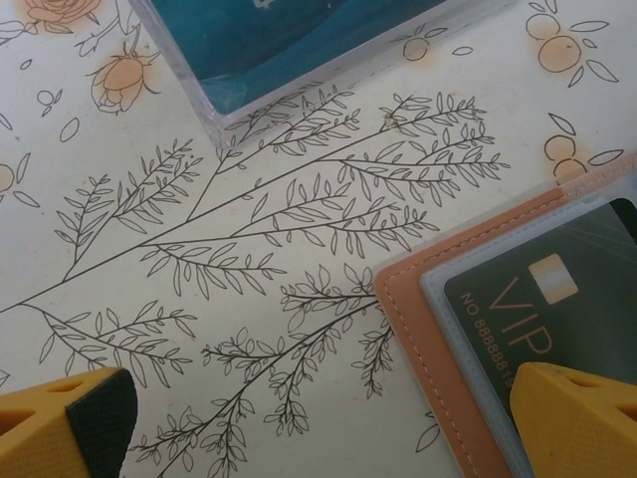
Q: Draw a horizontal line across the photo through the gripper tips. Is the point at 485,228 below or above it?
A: In the photo, the point at 485,228 is above the gripper tips.
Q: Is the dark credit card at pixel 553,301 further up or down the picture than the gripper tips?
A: The dark credit card at pixel 553,301 is further up in the picture.
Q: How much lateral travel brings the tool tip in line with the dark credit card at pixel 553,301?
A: 5.8 cm right to line up with the dark credit card at pixel 553,301.
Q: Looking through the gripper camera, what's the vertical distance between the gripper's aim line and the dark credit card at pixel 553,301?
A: The dark credit card at pixel 553,301 is 1.6 cm up.
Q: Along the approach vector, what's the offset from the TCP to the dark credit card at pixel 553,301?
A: It's 1.3 cm.
